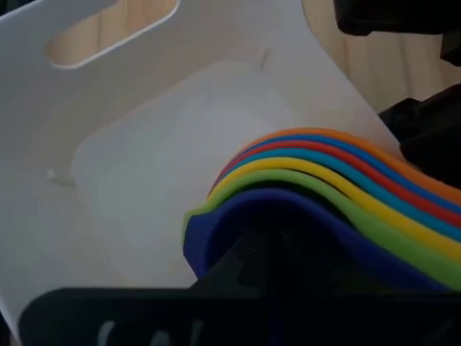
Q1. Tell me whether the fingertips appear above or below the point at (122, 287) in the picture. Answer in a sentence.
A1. The fingertips appear above the point at (122, 287) in the picture.

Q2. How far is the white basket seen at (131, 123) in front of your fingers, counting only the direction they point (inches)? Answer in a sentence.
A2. Along the tool axis, the white basket seen at (131, 123) sits beyond the tool tip by 3.0 inches.

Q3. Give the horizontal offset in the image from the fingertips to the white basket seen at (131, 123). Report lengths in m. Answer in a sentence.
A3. Seen from the wrist camera, the white basket seen at (131, 123) is offset from the fingertips by 0.075 metres left.

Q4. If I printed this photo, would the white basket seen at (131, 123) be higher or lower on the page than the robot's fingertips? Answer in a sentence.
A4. The white basket seen at (131, 123) is higher in the photo.

